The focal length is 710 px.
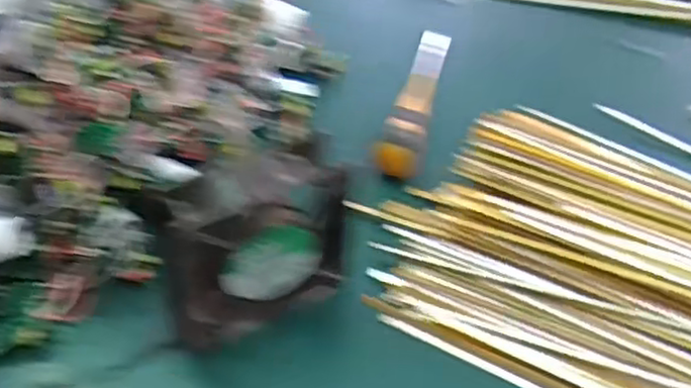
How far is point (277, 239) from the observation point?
440mm

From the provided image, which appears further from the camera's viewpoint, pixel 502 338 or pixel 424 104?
pixel 424 104

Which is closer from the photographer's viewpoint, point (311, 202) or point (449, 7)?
point (311, 202)

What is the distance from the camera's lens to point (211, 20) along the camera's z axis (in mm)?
572

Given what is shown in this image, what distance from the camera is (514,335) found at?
477 mm

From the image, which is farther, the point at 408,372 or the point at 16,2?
the point at 408,372

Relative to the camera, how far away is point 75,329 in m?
0.464

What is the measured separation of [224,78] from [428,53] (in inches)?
9.03

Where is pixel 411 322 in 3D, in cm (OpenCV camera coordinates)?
(4.6, 9.0, 49.3)

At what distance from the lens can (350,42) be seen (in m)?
0.950

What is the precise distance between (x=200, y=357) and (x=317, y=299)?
3.47 inches

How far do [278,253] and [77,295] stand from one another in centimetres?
14.0

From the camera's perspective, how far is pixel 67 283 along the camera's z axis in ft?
1.516

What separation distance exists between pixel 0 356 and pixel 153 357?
93 mm

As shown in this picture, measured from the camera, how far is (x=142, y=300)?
1.584 ft

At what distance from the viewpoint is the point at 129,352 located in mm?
461

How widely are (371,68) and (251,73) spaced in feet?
1.045

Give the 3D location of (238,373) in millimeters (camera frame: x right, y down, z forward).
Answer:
(-71, 120, 471)

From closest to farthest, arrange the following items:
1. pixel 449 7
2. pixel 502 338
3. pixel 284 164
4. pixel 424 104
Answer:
pixel 284 164 → pixel 502 338 → pixel 424 104 → pixel 449 7

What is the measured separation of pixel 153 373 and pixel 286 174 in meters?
0.157

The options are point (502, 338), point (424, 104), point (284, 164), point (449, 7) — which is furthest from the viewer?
point (449, 7)

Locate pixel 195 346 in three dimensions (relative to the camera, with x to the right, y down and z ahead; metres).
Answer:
(-0.099, 0.100, 0.467)

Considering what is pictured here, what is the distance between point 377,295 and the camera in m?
0.500
